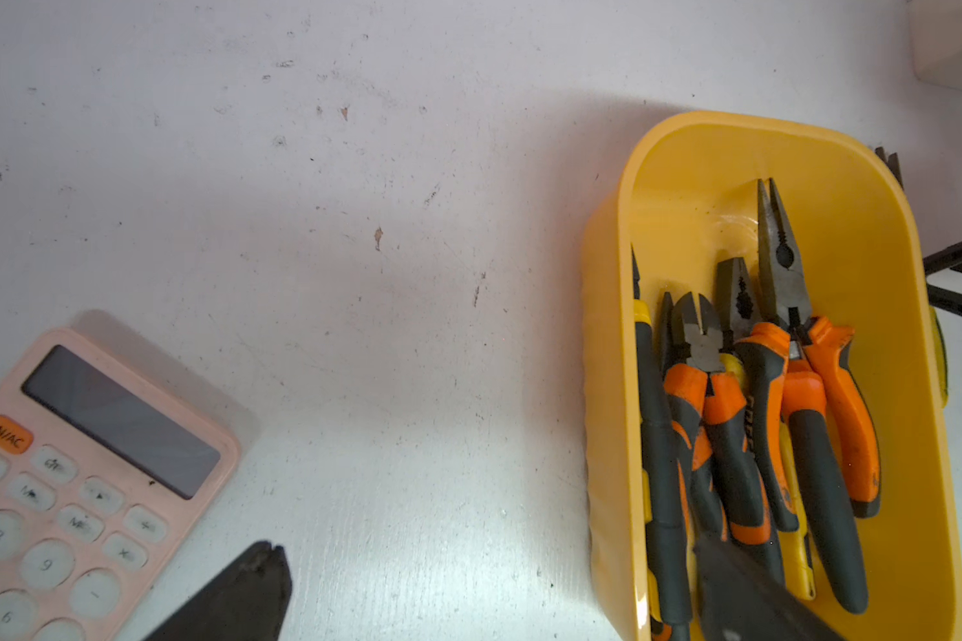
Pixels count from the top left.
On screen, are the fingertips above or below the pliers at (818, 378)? Below.
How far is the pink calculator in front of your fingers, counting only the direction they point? About 4.4 centimetres.
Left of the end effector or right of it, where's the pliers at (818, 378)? Right.
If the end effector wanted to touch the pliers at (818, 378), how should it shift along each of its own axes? Right 16.7 centimetres / down 3.4 centimetres / forward 12.0 centimetres.
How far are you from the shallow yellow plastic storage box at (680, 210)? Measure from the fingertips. About 22.5 centimetres.
